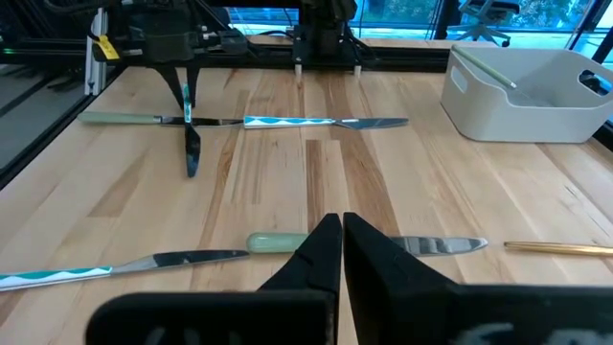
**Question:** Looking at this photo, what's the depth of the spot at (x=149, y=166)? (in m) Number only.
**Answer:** 0.353

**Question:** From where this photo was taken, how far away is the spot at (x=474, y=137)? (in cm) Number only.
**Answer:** 41.5

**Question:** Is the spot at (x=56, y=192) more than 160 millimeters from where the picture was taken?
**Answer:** Yes.

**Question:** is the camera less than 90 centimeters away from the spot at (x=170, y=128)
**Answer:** Yes.

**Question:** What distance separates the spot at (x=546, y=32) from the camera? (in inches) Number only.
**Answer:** 124.7

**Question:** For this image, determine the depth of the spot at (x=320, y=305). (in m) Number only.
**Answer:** 0.034

